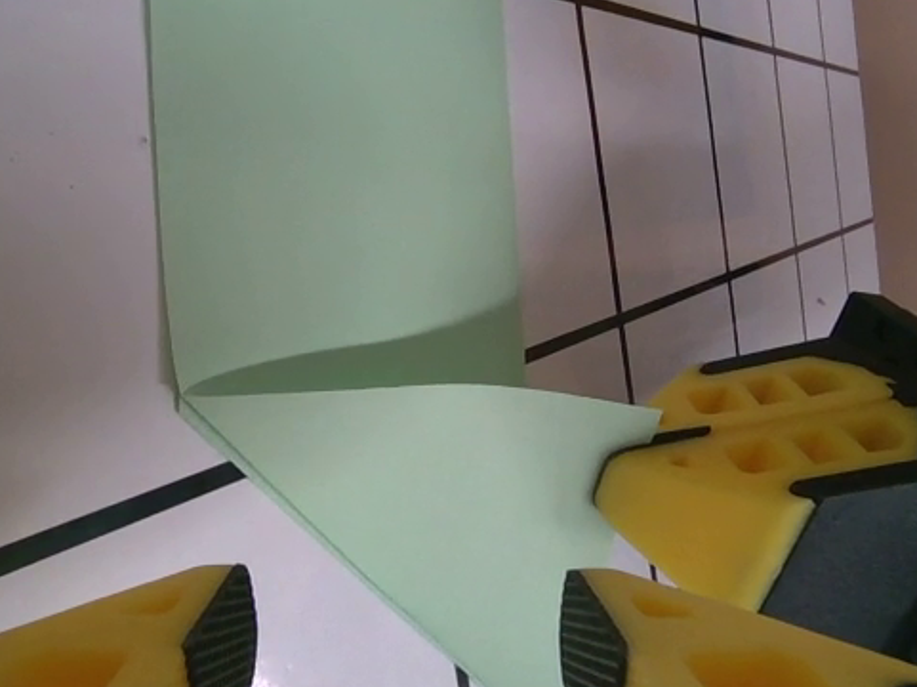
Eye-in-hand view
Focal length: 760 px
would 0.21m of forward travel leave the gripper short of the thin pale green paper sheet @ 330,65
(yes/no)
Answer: no
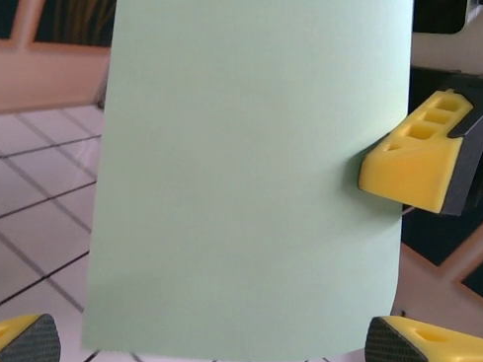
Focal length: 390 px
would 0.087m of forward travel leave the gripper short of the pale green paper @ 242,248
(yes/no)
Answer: no
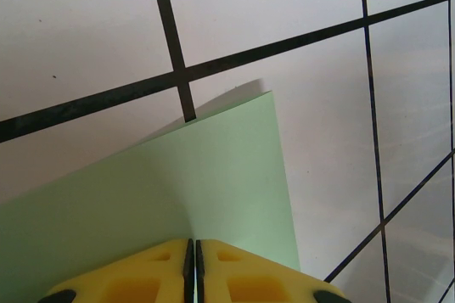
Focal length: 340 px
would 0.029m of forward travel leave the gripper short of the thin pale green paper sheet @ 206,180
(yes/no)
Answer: no
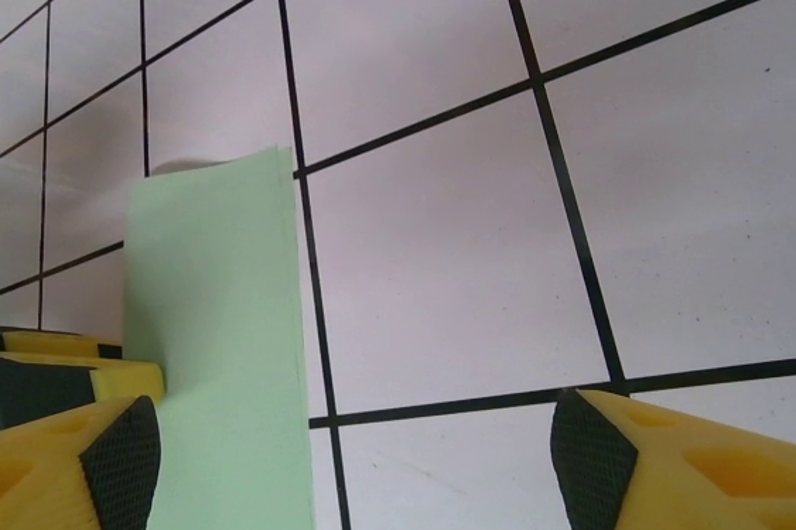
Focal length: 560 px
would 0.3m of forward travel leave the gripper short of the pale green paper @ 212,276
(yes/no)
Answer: no
